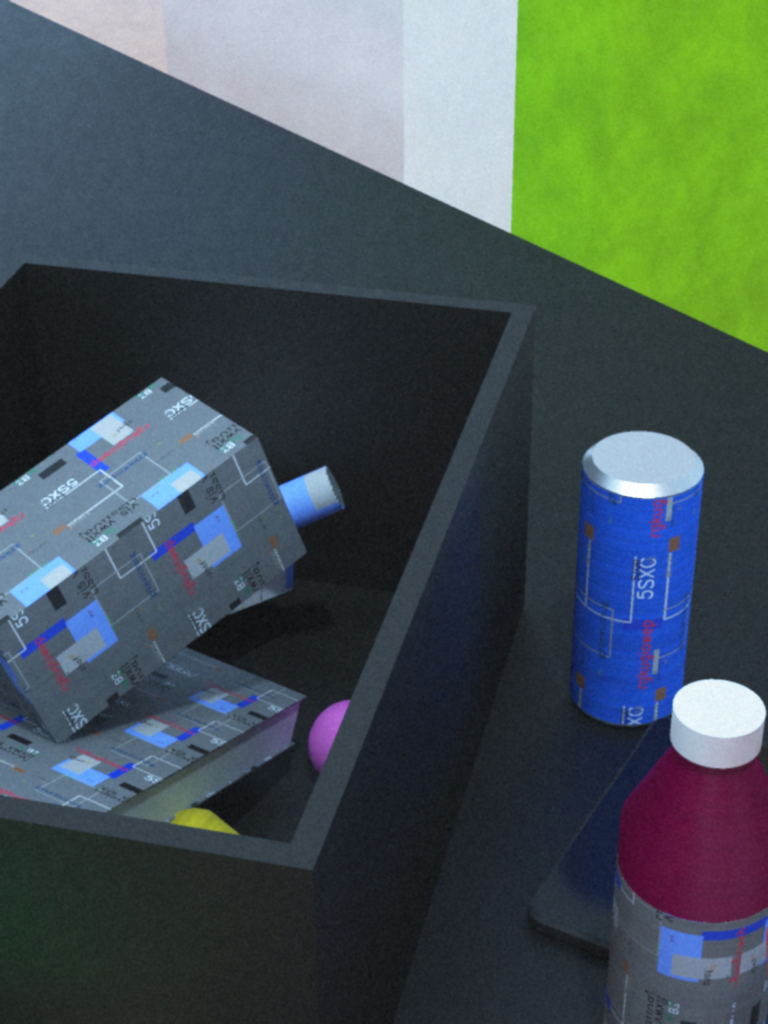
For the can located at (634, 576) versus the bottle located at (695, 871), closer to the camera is the bottle.
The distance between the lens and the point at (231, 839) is 555mm.
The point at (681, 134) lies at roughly 1921mm from the camera.
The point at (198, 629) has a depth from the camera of 726mm.
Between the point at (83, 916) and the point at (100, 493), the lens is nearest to the point at (83, 916).
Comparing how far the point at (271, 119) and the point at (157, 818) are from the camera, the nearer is the point at (157, 818).
